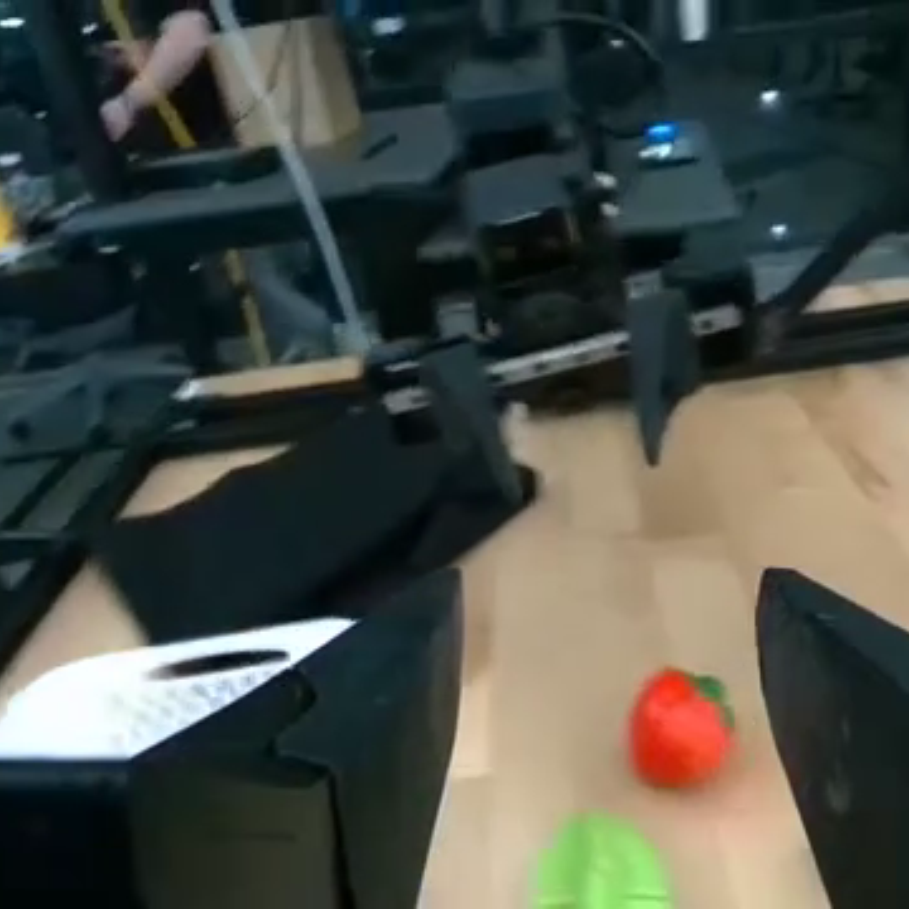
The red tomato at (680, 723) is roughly 41 mm across.
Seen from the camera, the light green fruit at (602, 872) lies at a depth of 276 mm.
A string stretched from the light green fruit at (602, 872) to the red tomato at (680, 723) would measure 74 mm.
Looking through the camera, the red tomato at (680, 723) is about 332 mm away.
